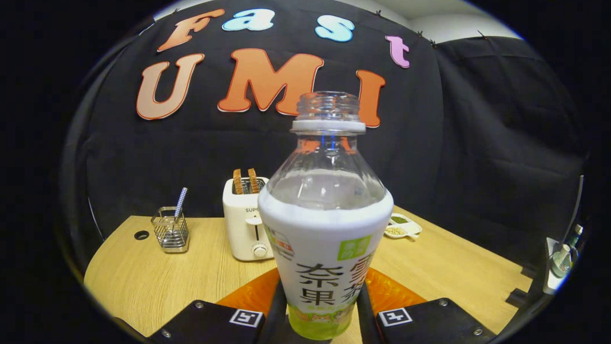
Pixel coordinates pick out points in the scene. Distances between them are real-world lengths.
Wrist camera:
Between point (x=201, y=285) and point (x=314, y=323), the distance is 25.4 centimeters.
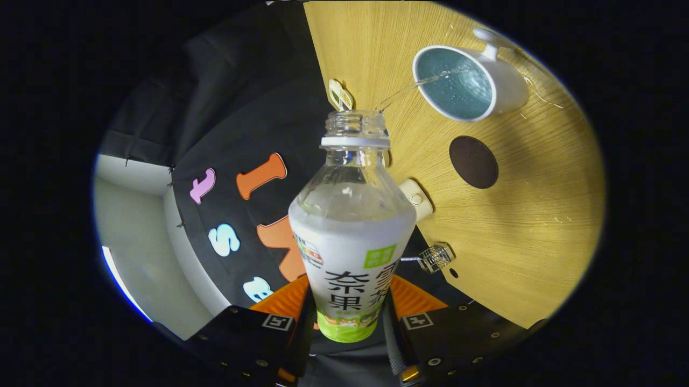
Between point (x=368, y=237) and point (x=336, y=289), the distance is 4.4 centimeters.
